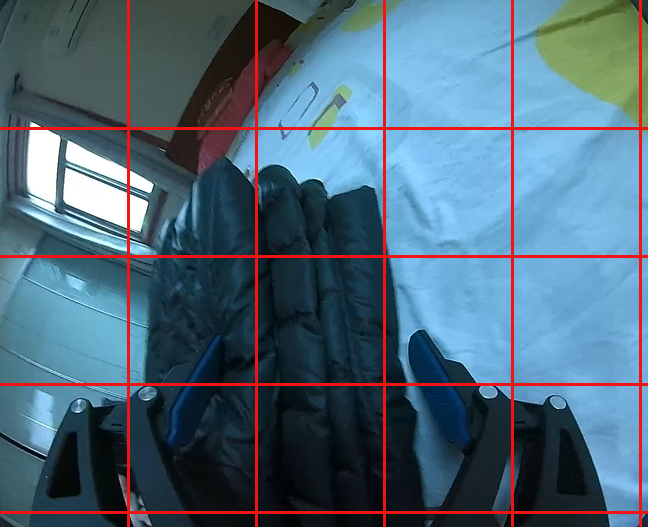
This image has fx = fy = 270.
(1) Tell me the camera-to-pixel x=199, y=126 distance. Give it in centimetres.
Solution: About 134.6 centimeters.
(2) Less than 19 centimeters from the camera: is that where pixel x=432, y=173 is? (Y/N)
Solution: Y.
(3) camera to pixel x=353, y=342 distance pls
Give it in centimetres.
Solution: About 11.9 centimeters.
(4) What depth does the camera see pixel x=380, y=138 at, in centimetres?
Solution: About 19.4 centimeters.
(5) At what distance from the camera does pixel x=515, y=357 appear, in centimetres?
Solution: About 7.8 centimeters.
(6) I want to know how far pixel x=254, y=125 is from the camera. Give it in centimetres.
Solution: About 82.2 centimeters.
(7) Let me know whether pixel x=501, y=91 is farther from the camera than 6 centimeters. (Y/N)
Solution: Y.
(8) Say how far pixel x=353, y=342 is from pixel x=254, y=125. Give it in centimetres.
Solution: About 89.9 centimeters.
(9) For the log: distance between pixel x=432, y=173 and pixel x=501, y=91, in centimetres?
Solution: About 6.9 centimeters.
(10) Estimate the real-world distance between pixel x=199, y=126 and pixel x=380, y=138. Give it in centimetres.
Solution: About 155.9 centimeters.
